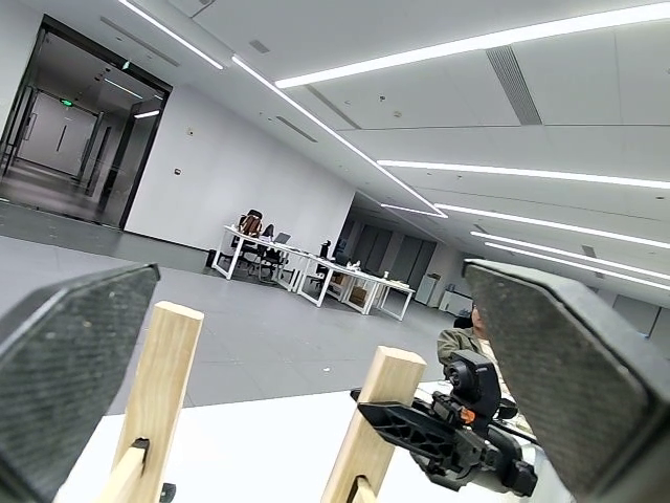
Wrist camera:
[request] Could you check if point (67,469) is closer to the camera than 1.9 in? Answer yes or no.
[reply] No
[request] distance from camera to point (544,393)? [inches]
[reply] 2.6
[request] Point (176,471) and point (512,364): which of them is farther from the lens?
[reply] point (176,471)
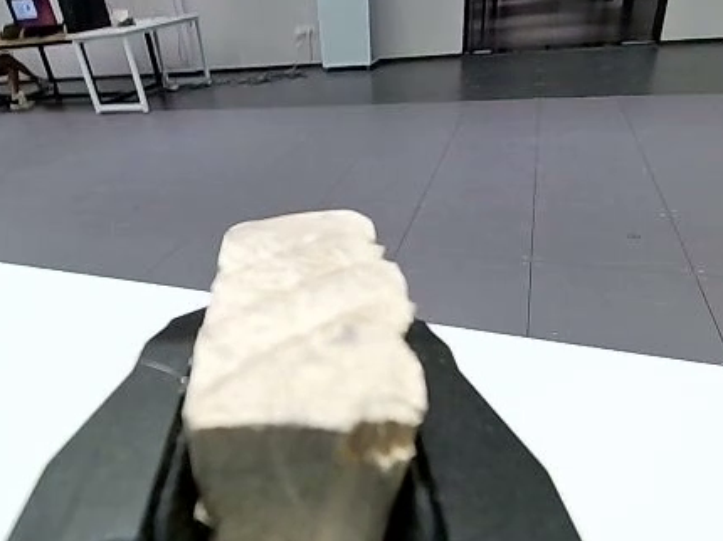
[request] Could you check if point (619,523) is closer to the camera than 20 in? Answer yes or no.
[reply] Yes
[request] distance from camera to point (111,288)? [inches]
[reply] 19.4
[request] Point (142,402) and point (666,276): which of them is farther from the lens?
[reply] point (666,276)
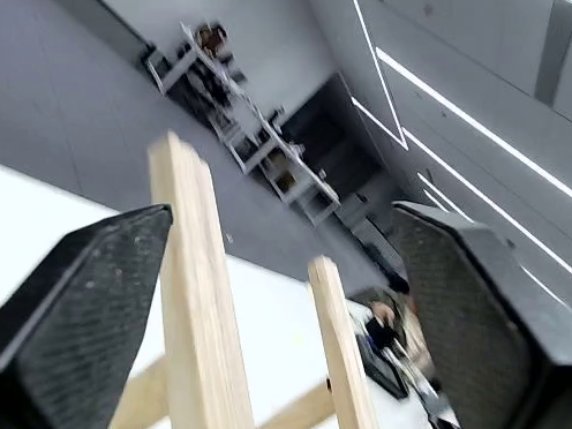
[request] Could you check if point (127,269) is closer to the camera than 5 in? Answer yes or no.
[reply] Yes
[request] distance from camera to point (434,356)? [inches]
[reply] 3.0
[request] Point (84,338) and point (398,216): which of them is farther from the lens?
[reply] point (398,216)
